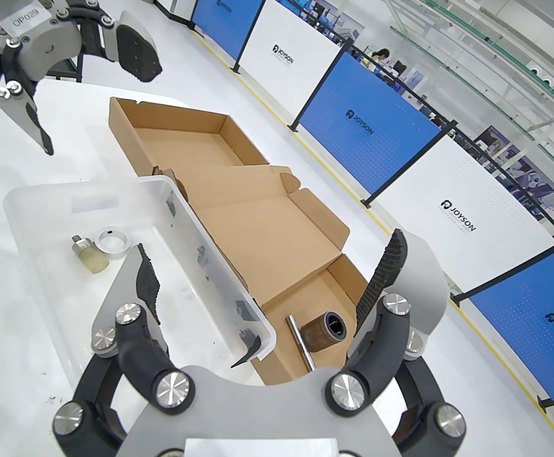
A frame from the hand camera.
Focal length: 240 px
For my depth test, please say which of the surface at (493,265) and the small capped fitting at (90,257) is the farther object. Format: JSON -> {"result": "surface at (493,265)"}
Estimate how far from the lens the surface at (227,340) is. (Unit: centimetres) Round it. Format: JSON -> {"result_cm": 35}
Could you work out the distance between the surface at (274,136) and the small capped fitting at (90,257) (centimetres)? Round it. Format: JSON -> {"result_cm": 259}
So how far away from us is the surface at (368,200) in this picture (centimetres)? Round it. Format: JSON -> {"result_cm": 275}
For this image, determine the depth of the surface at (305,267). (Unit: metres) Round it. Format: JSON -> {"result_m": 0.47}
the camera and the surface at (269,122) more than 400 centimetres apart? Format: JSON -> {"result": false}
